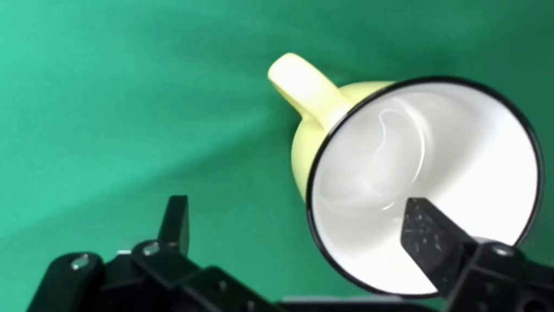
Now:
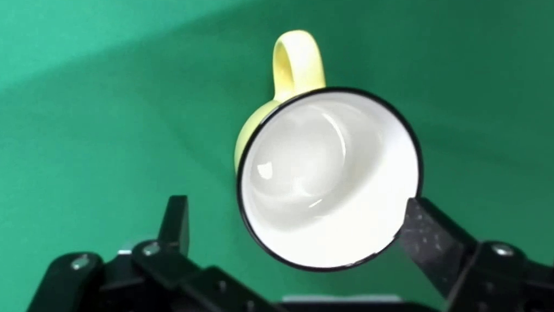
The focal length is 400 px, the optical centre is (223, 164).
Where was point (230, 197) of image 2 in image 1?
out of view
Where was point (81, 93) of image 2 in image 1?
[66, 241]
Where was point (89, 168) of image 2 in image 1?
hidden
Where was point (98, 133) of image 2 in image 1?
hidden
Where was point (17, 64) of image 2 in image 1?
[2, 217]
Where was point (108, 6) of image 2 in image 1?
[86, 159]
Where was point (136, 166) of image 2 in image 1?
hidden
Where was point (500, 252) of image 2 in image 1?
on the gripper
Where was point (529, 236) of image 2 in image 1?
out of view
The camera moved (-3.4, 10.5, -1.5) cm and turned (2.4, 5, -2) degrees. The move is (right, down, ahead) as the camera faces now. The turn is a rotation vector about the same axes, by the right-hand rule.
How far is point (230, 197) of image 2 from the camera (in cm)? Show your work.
Match in image 1: out of view, so can't triangulate
Estimated depth ≈ 28.9 cm
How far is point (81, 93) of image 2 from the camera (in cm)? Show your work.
Match in image 1: (66, 241)
Lens distortion: small
Without the rotation = (66, 241) rotated by (-2.4, -5, 2) degrees = (19, 256)
Parallax in y = 256 - 93 = 163 px
Pixels from centre = 256 - 164 = 92 px
Depth = (focal length * move down - pixels from centre * move ahead) / parallax = (400 * 10.5 - 92 * (-1.5)) / 163 = (4200 - (-138)) / 163 = 4338 / 163 = 26.6 cm
